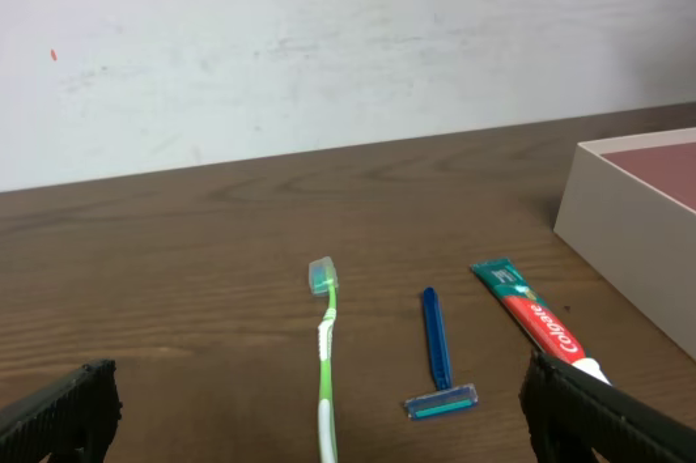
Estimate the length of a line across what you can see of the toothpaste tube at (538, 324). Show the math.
Physical size: about 2.4 cm
Opposite edges: (527, 335), (553, 312)
Apparent size = sqrt((553 - 527)^2 + (335 - 312)^2) = 35 px
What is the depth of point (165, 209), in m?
0.512
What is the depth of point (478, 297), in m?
0.346
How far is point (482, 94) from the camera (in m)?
0.614
